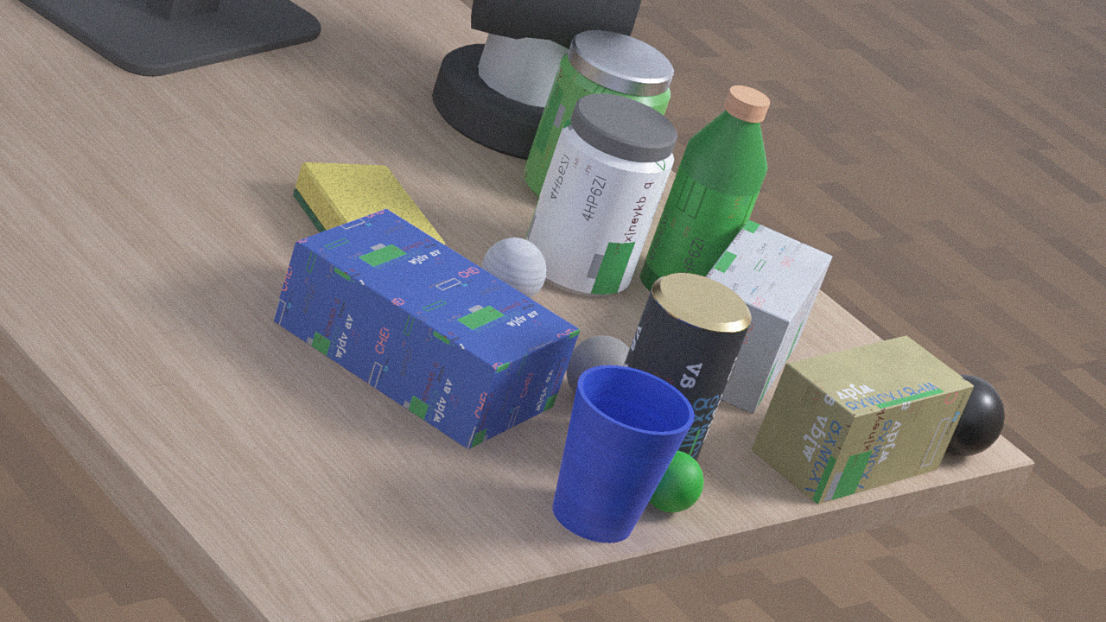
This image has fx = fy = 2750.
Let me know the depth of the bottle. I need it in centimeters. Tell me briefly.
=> 194 centimeters.
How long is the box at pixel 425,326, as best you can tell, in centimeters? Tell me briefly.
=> It measures roughly 20 centimeters.
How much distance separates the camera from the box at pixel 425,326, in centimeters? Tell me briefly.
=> 172 centimeters from the camera.
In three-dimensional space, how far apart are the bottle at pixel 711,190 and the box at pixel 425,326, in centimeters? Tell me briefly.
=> It's about 31 centimeters.
